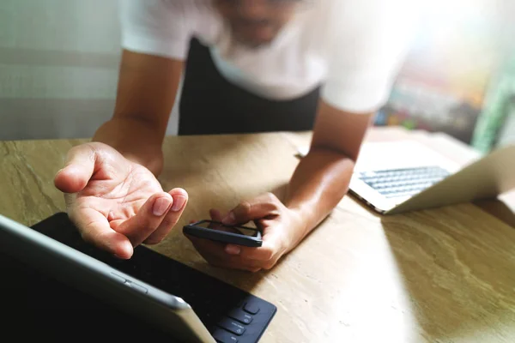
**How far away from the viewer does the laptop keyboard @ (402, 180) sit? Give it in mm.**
It's about 1347 mm away.

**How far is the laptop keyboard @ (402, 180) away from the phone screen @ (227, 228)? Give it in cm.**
It comes to 48.7 cm.

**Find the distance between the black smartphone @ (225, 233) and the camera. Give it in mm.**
Its depth is about 925 mm.

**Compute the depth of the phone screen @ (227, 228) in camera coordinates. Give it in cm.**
Its depth is about 101.1 cm.

